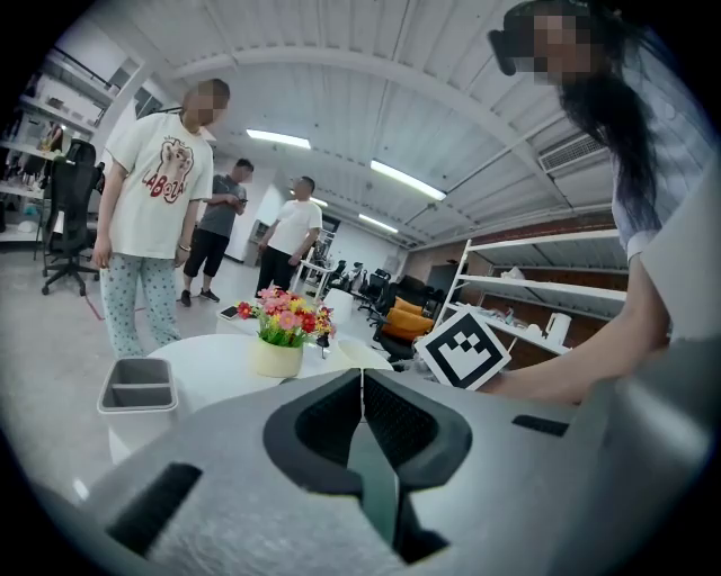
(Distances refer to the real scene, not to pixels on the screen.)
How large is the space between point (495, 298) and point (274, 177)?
18.357 ft

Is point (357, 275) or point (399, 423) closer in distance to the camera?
point (399, 423)

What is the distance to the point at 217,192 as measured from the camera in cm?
126.3

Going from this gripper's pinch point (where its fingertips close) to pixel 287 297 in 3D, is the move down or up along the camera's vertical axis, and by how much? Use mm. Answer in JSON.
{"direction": "up", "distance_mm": 32}

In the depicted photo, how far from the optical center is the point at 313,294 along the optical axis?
393.3cm

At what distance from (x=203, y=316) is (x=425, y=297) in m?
2.408

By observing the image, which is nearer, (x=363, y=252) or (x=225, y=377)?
(x=225, y=377)

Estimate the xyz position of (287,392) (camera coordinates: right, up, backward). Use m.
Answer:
(-0.035, -0.052, -0.072)

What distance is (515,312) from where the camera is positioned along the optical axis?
66.03 inches

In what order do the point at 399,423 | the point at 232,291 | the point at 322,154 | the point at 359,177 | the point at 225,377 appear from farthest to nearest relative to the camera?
the point at 359,177 → the point at 322,154 → the point at 232,291 → the point at 225,377 → the point at 399,423

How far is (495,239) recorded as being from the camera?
251.6cm

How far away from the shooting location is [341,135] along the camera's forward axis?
2174 millimetres

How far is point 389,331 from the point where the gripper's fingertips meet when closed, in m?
1.682

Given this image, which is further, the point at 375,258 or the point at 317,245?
the point at 375,258

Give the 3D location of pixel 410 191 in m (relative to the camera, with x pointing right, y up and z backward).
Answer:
(1.025, 1.941, -3.122)

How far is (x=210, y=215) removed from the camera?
126.4 cm

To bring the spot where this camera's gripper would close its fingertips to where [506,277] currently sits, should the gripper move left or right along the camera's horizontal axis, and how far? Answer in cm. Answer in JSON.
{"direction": "right", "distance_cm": 159.6}

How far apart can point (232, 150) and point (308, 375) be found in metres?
5.577

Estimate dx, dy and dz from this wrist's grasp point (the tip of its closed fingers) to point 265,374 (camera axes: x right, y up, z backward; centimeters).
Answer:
(-20.7, -13.0, -19.7)

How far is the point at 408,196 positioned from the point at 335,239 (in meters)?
2.633

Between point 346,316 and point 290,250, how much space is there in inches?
40.14

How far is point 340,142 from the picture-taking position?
2.349 meters

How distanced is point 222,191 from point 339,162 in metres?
2.440

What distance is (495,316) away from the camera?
1514 mm

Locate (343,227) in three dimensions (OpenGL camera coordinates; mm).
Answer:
(-540, 1870, -5179)

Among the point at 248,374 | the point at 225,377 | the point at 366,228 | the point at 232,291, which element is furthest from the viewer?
the point at 366,228

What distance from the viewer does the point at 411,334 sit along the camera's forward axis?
5.695ft
